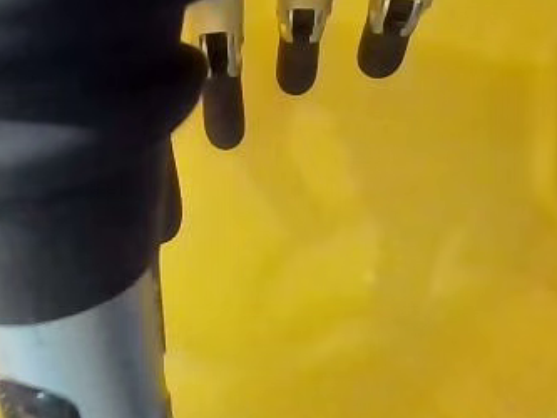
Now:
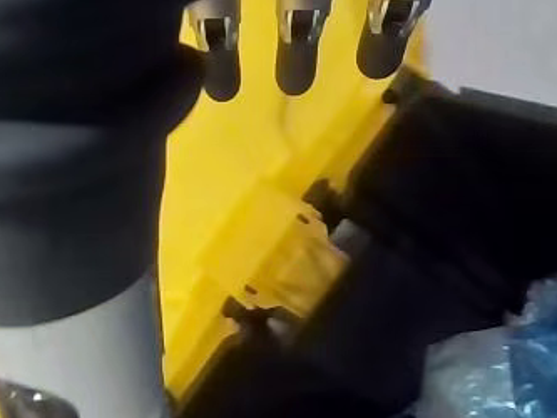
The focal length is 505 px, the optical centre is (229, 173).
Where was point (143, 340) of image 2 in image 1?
on the gripper
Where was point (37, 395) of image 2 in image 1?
on the gripper
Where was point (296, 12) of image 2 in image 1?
on the gripper
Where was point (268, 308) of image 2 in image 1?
out of view
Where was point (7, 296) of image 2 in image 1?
on the gripper
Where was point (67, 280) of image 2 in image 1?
on the gripper
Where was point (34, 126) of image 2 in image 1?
on the gripper
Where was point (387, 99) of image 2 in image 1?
out of view
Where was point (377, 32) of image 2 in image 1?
on the gripper
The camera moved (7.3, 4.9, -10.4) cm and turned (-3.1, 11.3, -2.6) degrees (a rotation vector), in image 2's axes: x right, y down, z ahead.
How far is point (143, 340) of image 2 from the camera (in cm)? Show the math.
Match in image 1: it moves with the camera, so can't triangulate
Estimated depth ≈ 6.0 cm
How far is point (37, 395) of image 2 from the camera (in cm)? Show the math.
Match in image 1: it moves with the camera, so can't triangulate
Estimated depth ≈ 5.6 cm
